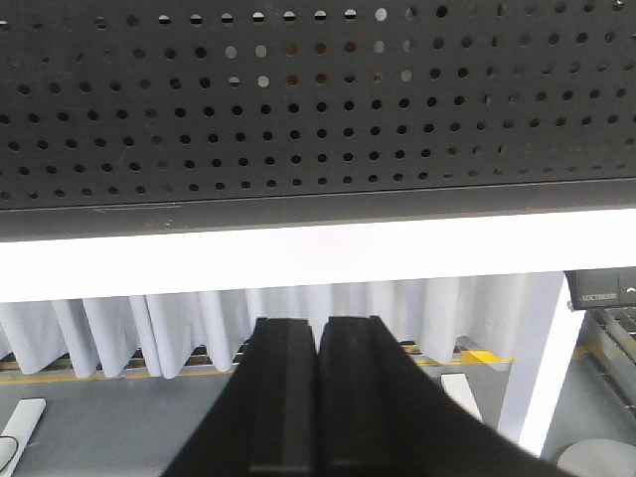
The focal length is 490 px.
Question: Need depth of the spot at pixel (294, 458) from the camera. [cm]
Answer: 7 centimetres

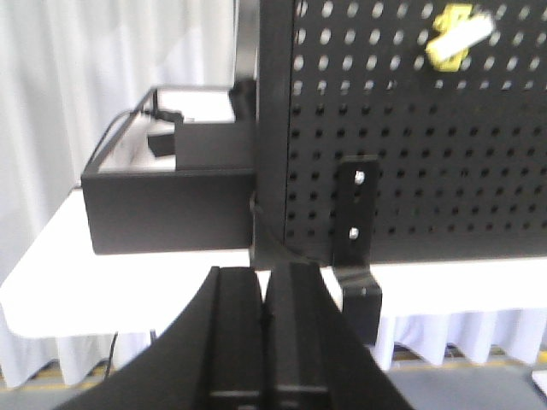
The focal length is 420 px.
Question: Need depth of the spot at pixel (107, 35) from the camera. [cm]
Answer: 95 centimetres

